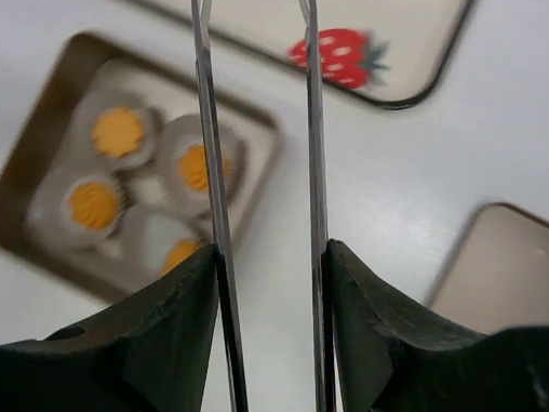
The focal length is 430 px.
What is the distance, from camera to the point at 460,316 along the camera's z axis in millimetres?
352

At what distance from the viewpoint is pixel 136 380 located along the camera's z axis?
0.07 m

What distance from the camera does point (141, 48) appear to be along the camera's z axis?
37.5 centimetres

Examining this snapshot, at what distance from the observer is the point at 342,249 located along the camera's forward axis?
13.4 cm

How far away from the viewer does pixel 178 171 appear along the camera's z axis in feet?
1.18

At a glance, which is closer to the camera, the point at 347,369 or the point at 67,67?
the point at 347,369

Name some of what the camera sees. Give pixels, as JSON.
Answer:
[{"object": "tong blades", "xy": [212, 150]}]

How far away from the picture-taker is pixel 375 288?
10.0 centimetres

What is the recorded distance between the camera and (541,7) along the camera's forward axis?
0.36 m

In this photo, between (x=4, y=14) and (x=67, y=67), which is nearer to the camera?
(x=67, y=67)

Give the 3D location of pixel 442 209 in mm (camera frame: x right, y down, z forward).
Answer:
(143, 3, 358)

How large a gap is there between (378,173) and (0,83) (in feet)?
1.12

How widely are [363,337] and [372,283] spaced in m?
0.02

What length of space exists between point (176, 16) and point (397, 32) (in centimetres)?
19.3

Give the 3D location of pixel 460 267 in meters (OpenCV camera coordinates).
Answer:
(0.157, 0.052, 0.355)

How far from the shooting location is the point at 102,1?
0.38 metres

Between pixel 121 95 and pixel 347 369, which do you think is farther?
pixel 121 95

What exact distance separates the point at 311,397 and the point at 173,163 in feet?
0.74
